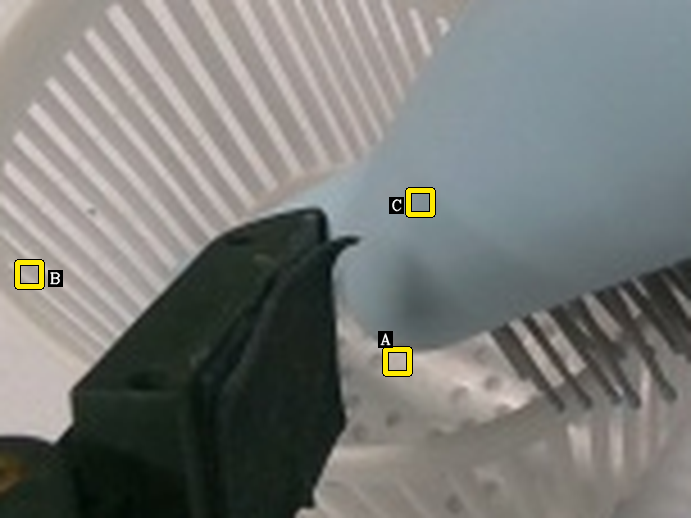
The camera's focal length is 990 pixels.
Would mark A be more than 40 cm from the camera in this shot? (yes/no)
No.

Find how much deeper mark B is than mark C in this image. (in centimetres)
9.8 cm.

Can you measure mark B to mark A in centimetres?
8.8 cm.

